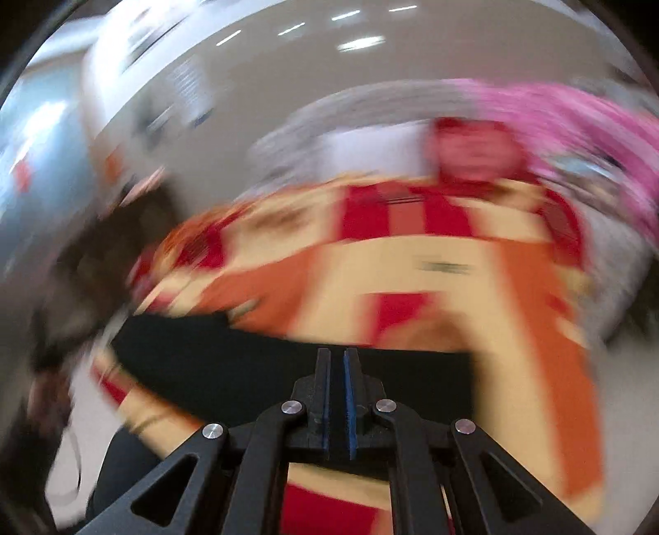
Query: What's the range from the camera to point (x=223, y=251) (cm)?
Result: 53.3
Query: What's the range from the camera to point (x=325, y=92) (cm)?
Result: 102.5
Query: What's the range from the camera to point (x=500, y=422) (cm)?
Result: 15.3
Query: What's the range from the camera to point (x=251, y=83) (cm)?
Result: 104.3
Query: What's the range from the camera to point (x=436, y=273) (cm)?
Result: 30.3
